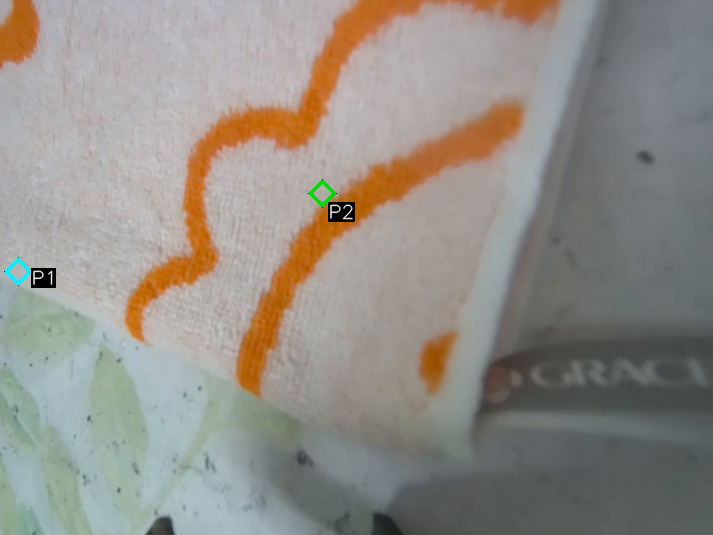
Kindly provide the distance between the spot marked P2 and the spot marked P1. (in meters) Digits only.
0.115
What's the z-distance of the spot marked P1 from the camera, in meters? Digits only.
0.126
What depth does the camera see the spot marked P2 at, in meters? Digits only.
0.086
